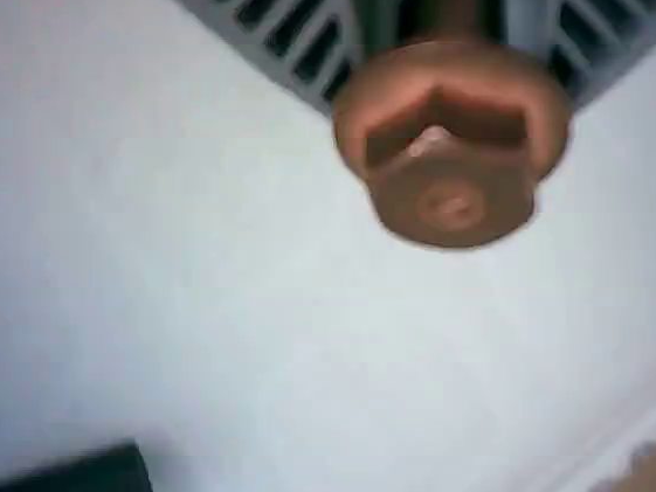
<question>How far off is the spot at 207,394 from the spot at 282,359 (cm)? Write numbers in words.</question>
<answer>Four centimetres</answer>
<question>How far off is the spot at 508,333 from the spot at 251,330 (cm)? Write numbers in words.</question>
<answer>Thirteen centimetres</answer>
<question>How far off is the spot at 584,219 from the spot at 302,402 (cm)? Write numbers in words.</question>
<answer>Sixteen centimetres</answer>
<question>what depth is the spot at 584,219 at
Measure in cm. Write numbers in words.</question>
<answer>Twenty-six centimetres</answer>
<question>Depth of the spot at 207,394 from the viewer (cm)? Write numbers in words.</question>
<answer>Twenty-eight centimetres</answer>
